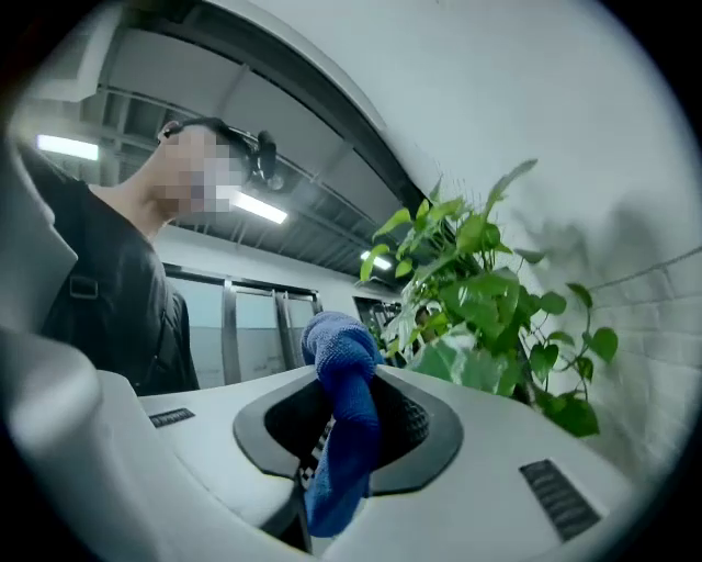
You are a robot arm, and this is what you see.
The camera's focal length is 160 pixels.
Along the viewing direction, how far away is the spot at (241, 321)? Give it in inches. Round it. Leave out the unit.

90

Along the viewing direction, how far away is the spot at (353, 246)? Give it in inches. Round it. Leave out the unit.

157

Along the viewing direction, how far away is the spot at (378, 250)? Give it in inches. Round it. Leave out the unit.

23

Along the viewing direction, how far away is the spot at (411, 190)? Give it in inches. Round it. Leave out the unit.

113

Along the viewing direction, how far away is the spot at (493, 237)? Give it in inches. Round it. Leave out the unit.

13

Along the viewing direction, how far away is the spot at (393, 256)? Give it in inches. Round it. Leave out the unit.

188

